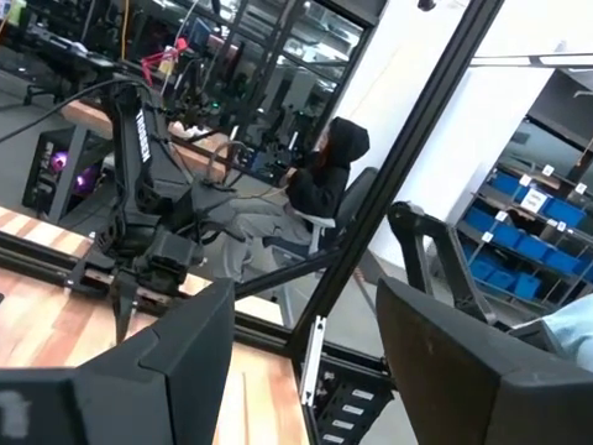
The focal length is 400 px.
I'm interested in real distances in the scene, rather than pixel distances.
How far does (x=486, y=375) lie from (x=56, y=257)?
0.769 m

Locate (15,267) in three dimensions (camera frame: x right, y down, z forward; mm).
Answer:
(-460, 74, 623)

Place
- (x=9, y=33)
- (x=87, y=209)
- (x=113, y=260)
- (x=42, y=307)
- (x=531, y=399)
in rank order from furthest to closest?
(x=9, y=33) → (x=87, y=209) → (x=113, y=260) → (x=42, y=307) → (x=531, y=399)

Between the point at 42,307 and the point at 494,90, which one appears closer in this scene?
the point at 42,307

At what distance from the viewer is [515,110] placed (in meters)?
3.937

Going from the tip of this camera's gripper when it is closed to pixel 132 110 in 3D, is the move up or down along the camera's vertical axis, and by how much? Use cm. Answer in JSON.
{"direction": "up", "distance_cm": 20.9}

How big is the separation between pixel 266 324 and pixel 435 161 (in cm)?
369.5

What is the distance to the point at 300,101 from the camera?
4.635m

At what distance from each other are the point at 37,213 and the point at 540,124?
5259 millimetres

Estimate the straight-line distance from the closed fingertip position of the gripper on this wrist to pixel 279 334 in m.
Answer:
0.716

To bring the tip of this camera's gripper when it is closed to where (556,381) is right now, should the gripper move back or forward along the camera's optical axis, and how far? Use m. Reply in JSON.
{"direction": "back", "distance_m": 0.052}

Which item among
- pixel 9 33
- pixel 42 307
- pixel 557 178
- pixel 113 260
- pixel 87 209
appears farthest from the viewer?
pixel 557 178

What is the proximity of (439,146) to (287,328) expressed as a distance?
367.8 cm

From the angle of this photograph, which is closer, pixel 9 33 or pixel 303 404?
pixel 303 404

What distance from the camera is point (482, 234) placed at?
480.1 centimetres

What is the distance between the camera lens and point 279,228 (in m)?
2.432

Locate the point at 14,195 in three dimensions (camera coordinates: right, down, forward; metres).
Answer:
(-1.770, -0.167, 2.394)

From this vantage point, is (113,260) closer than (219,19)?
Yes

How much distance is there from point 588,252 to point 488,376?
231.95 inches

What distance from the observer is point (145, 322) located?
0.664 metres

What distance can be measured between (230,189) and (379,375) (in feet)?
1.689

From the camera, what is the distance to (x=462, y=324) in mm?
78

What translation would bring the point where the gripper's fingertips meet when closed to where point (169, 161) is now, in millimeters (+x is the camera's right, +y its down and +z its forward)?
(-202, -116, 507)

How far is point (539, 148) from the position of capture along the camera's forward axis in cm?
494.6

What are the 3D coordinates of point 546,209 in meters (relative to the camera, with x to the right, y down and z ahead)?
(2.825, -0.146, 4.677)

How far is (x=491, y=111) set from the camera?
3946 millimetres

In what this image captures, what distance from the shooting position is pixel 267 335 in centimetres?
77.7
